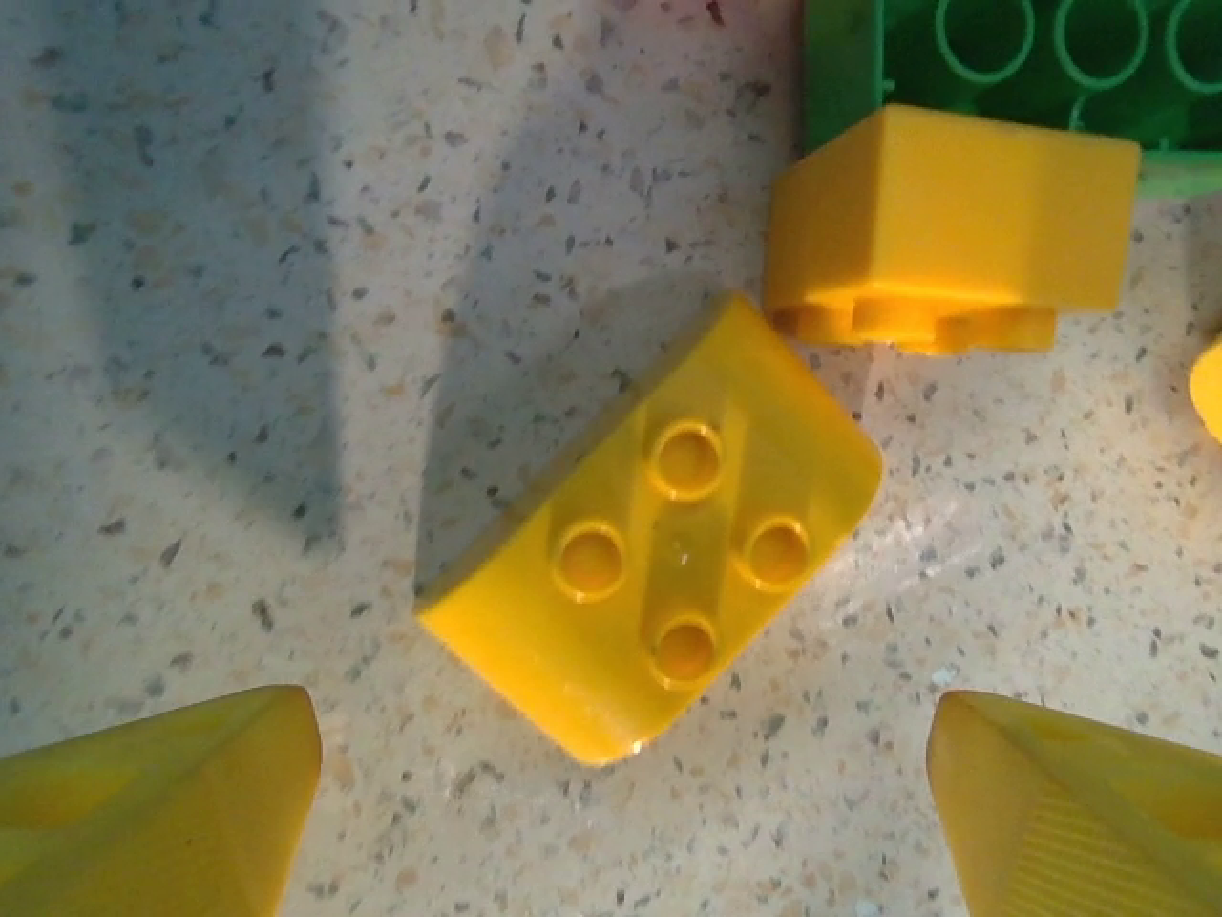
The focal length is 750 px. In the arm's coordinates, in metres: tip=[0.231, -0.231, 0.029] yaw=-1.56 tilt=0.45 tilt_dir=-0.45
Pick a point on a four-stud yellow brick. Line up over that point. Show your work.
Four-stud yellow brick: pixel (659, 554)
Where the gripper would land: (621, 730)
Gap right in the picture ≈ 0.004 m
Gap up in the picture ≈ 0.022 m
Picture right, in the arm's axes = (cos(yaw), sin(yaw)) = (cos(-1.56), sin(-1.56)) = (0.011, -1.000)
Picture up, in the arm's axes = (-sin(yaw), cos(yaw)) = (1.000, 0.011)
Move = gap right · picture right + gap up · picture up = 0.004 · (0.011, -1.000) + 0.022 · (1.000, 0.011) = (0.022, -0.004) m
New position = tip + move = (0.231, -0.231) + (0.022, -0.004) = (0.253, -0.235) m
Distance to move = √(0.022² + (-0.004)²) = 0.022 m
Lined up already (within 0.02 m)? 0.022 ≥ 0.02, so no
